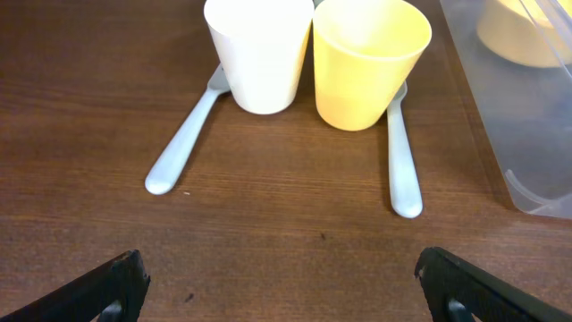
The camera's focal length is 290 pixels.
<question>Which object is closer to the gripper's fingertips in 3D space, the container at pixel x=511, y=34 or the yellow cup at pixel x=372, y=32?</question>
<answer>The yellow cup</answer>
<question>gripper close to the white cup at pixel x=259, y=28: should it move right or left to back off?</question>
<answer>Right</answer>
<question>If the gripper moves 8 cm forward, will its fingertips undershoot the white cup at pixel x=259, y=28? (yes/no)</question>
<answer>Yes</answer>
